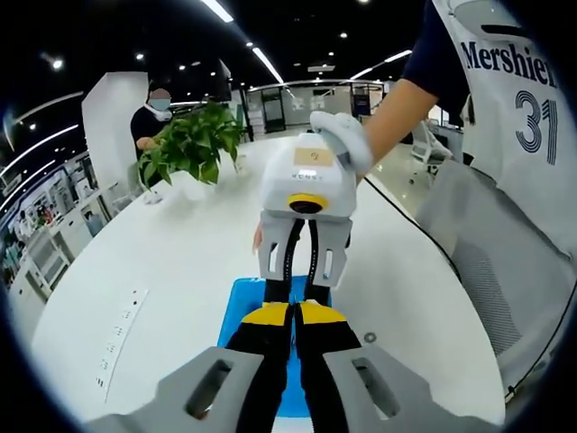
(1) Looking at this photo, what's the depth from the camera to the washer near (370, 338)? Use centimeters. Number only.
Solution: 18.7
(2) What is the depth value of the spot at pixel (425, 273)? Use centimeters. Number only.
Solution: 24.9
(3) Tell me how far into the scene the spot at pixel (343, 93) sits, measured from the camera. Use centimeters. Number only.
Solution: 494.5
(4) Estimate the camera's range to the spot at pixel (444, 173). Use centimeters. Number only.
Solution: 30.7
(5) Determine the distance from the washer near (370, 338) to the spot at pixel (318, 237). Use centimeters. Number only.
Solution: 15.3
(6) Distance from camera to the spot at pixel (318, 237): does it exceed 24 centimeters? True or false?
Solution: false
